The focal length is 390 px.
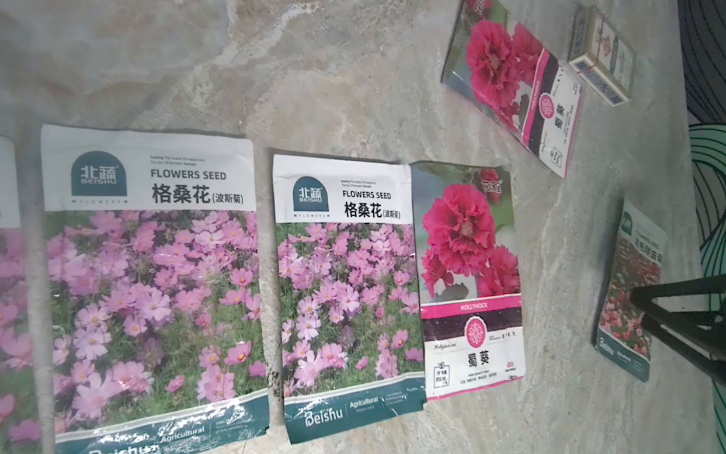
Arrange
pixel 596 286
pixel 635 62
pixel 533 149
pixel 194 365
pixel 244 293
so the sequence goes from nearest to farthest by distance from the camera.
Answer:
pixel 194 365 < pixel 244 293 < pixel 533 149 < pixel 596 286 < pixel 635 62

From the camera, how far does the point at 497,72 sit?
1.279 feet

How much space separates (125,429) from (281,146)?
180 millimetres

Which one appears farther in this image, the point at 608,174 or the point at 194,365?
the point at 608,174

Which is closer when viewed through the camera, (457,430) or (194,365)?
(194,365)

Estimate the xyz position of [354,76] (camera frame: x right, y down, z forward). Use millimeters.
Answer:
(-8, -104, 298)

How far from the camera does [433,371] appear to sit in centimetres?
30.6

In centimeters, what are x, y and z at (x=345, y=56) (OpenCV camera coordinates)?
(-1.5, -11.7, 29.5)

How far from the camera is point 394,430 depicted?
285 mm

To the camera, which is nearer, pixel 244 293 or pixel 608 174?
pixel 244 293

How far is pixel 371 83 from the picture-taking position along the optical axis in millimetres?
306

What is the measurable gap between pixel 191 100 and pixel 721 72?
71.9cm

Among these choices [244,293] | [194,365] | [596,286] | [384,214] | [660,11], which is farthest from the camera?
[660,11]

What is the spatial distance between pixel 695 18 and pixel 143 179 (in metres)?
0.765

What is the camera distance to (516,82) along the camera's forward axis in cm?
40.4

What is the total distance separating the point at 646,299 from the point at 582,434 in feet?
0.443

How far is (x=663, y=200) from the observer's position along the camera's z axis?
1.802 feet

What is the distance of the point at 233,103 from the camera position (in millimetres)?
242

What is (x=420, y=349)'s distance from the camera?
30.2 cm

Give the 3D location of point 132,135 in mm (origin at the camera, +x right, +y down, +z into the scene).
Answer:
(-129, -48, 205)

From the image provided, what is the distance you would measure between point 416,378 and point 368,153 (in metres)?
0.160

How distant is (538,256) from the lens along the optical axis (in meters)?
0.397

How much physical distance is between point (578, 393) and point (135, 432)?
400 mm
